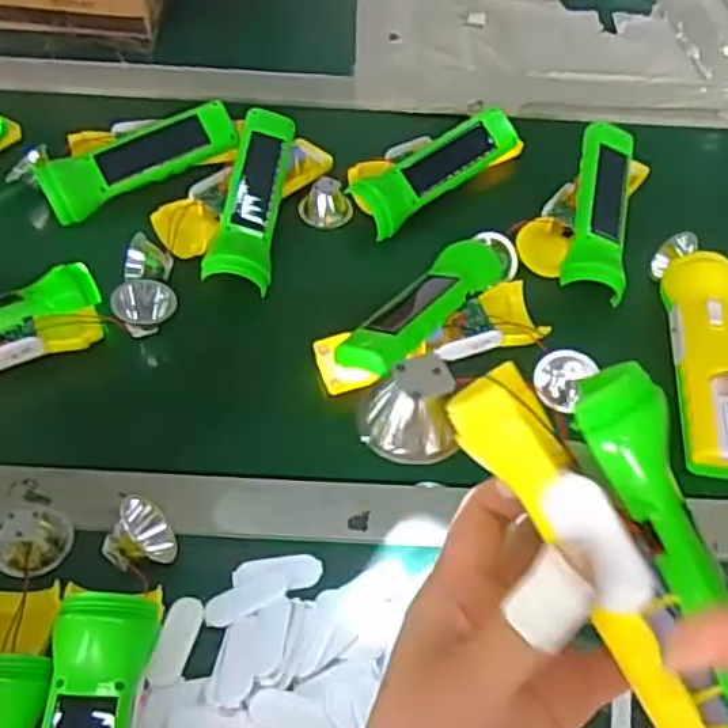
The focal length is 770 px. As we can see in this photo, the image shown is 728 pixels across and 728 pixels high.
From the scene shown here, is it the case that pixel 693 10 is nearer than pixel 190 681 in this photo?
No

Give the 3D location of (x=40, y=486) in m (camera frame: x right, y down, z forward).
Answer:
(-0.201, 0.076, 0.476)

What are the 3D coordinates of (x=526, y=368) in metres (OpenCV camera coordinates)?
(0.113, 0.003, 0.534)

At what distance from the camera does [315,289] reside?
64.1 centimetres

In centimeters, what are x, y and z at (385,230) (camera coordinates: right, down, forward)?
(1.7, -10.7, 61.7)

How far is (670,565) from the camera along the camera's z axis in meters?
0.255

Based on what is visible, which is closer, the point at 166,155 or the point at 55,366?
the point at 55,366

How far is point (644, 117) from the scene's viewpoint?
2.417 feet

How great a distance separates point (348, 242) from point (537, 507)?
43.3 centimetres

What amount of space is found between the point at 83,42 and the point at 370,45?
0.286 m

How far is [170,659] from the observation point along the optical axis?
40.7cm

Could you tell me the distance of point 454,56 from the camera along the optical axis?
783 millimetres

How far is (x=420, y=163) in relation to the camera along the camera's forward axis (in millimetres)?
645

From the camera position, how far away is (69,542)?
450 mm

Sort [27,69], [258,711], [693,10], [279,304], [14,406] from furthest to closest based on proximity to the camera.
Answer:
[693,10] → [27,69] → [279,304] → [14,406] → [258,711]

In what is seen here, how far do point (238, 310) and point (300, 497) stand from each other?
0.196 m

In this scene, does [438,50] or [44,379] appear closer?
[44,379]

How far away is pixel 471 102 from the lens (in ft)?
2.418

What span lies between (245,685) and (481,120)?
0.493 m

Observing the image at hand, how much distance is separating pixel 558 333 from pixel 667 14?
50.3 centimetres

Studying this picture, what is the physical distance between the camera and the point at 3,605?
395 mm

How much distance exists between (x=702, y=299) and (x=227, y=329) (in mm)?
356

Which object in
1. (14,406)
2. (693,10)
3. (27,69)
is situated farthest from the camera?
(693,10)
